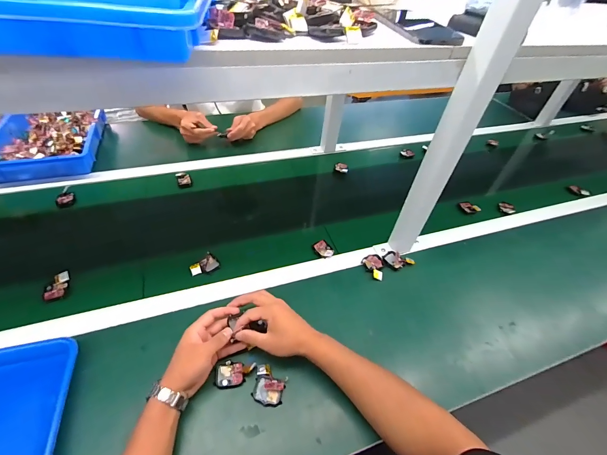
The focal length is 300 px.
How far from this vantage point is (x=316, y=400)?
0.46 metres

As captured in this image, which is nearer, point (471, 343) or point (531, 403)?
point (471, 343)

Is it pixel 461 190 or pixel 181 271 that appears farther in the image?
pixel 461 190

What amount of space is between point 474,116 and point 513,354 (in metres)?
0.42

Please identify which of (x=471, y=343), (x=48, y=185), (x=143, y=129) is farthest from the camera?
(x=143, y=129)

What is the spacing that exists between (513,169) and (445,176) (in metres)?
0.94

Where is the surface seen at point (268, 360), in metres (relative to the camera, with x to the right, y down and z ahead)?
(-0.058, 0.221, 0.490)

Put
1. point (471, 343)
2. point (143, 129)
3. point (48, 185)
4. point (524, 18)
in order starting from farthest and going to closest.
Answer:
point (143, 129), point (48, 185), point (471, 343), point (524, 18)

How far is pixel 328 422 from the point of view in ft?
1.45

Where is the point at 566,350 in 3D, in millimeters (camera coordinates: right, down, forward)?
(472, 222, 531)

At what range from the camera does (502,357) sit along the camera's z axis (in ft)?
1.72

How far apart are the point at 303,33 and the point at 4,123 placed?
0.91 m

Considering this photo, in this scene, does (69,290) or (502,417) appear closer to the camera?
(69,290)

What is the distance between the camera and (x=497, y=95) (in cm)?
129.9

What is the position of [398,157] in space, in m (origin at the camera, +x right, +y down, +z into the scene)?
(0.310, -0.229, 0.961)

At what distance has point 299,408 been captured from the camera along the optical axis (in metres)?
0.45

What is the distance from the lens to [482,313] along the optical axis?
57.8 centimetres

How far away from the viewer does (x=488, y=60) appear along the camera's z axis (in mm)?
390

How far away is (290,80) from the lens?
366mm

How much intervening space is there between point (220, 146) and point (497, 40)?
767 millimetres

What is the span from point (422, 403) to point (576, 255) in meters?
0.60

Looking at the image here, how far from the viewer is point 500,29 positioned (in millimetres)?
369

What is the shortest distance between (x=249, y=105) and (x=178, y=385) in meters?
1.02
